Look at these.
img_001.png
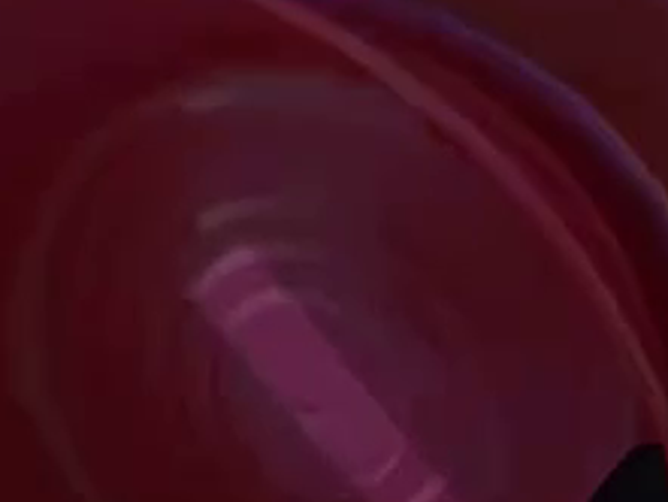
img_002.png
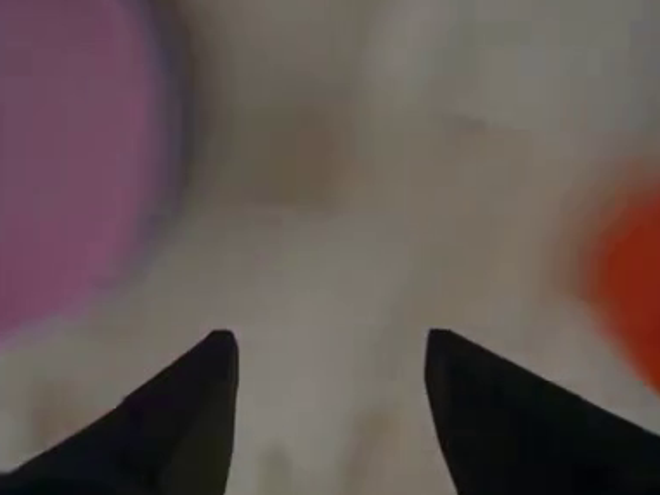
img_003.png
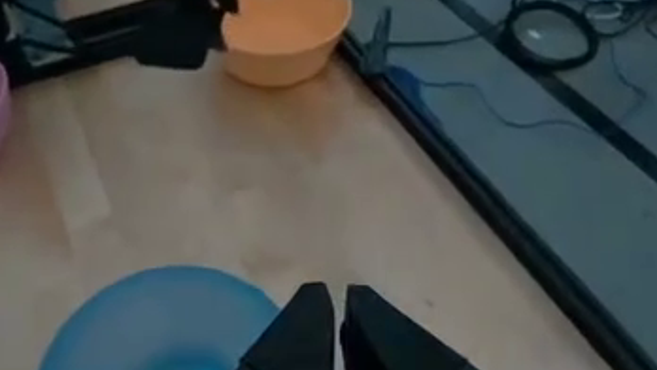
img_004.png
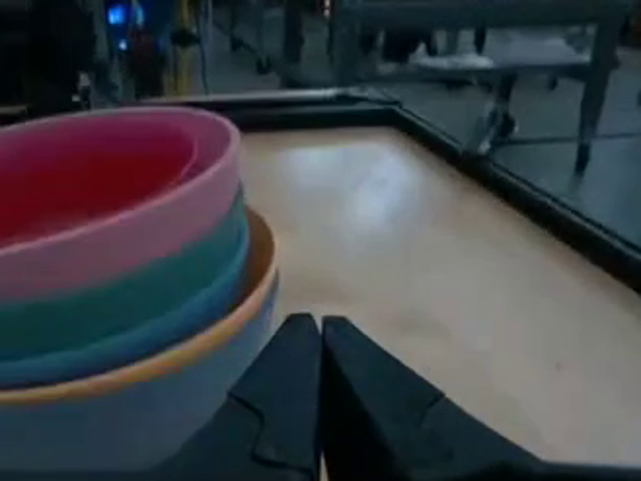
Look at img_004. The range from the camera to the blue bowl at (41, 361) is 187 mm.
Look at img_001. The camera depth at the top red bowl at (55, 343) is 154 mm.
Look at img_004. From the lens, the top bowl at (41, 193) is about 295 mm away.
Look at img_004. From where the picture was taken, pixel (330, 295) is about 379 mm away.
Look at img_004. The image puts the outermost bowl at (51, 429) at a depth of 194 mm.
